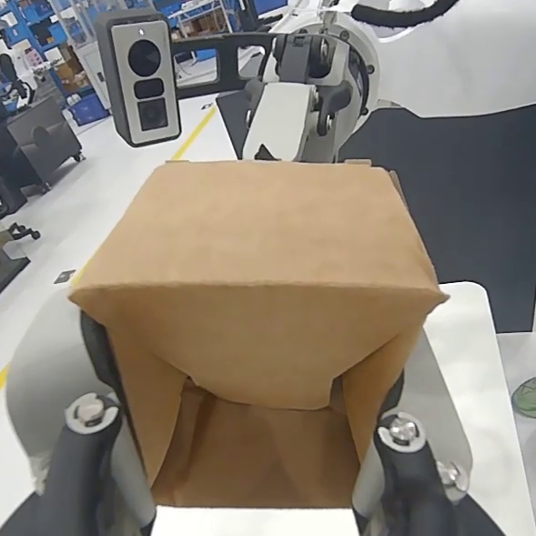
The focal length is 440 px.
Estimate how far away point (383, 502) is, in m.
0.083
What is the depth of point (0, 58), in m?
3.890
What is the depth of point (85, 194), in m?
3.583
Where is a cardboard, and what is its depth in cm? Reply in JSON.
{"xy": [263, 302], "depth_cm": 9.7}
